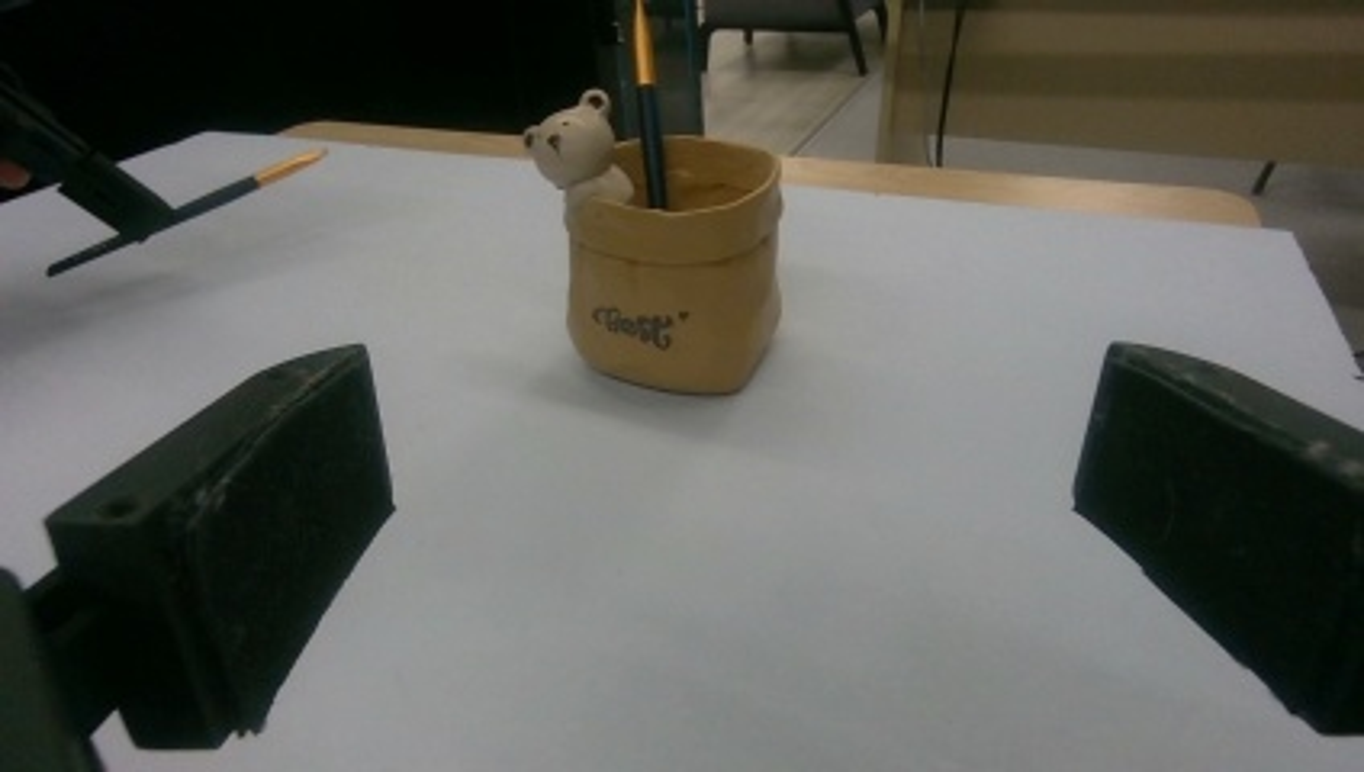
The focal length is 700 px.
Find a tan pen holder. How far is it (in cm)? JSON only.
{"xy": [673, 297], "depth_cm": 24.1}
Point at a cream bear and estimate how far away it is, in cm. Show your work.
Position in the image: (571, 143)
Edges: (564, 111), (587, 198)
Apparent size = √((587 − 564)² + (198 − 111)²) = 90 px
Real size ≈ 2.8 cm
Depth = focal length × real size / apparent size = 700 × 2.8 / 90 = 21.8 cm
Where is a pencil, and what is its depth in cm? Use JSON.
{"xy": [239, 188], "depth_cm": 38.8}
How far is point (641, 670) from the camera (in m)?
0.18
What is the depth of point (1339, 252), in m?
1.61
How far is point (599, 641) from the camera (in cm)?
18.8
